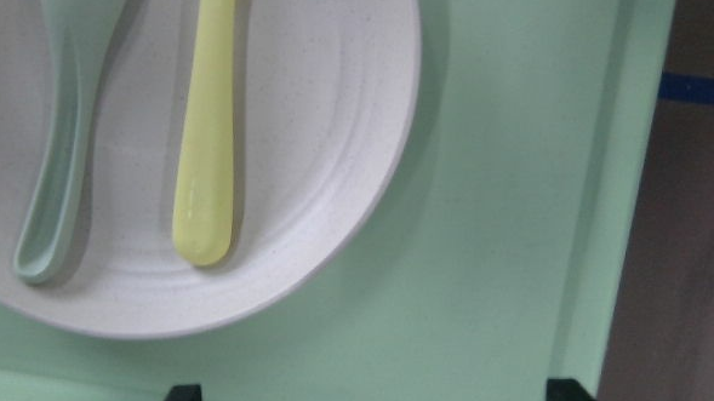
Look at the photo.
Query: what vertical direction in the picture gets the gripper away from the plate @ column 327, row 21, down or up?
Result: Down.
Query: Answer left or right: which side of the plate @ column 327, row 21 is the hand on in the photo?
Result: Right.
